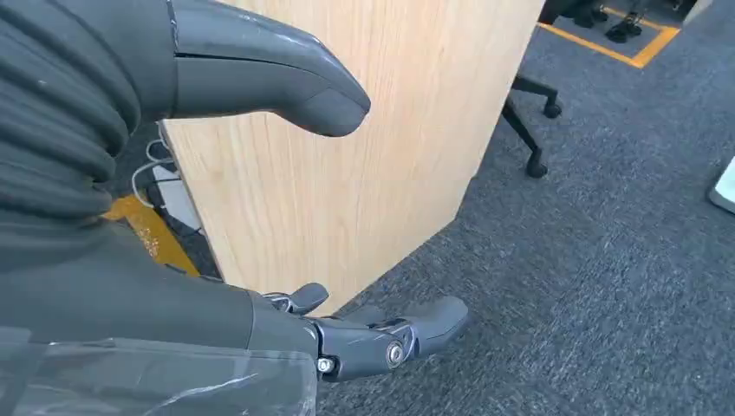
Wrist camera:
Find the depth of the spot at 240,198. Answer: 15.2in
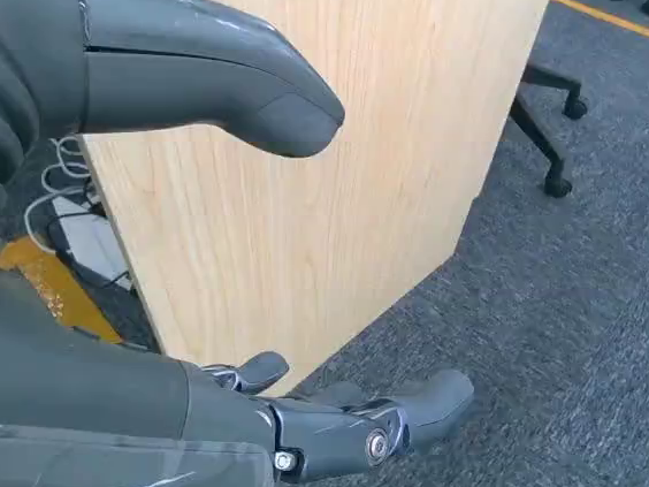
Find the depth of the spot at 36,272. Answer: 35.3in
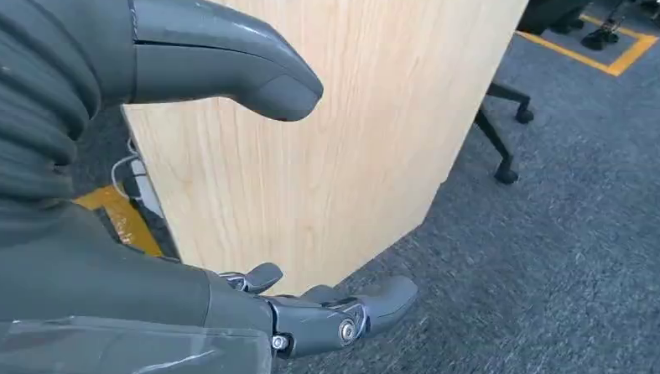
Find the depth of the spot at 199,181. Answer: 13.5in
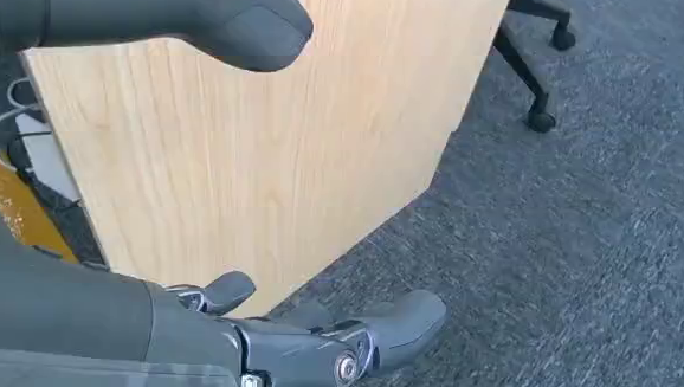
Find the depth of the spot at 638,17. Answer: 63.1in
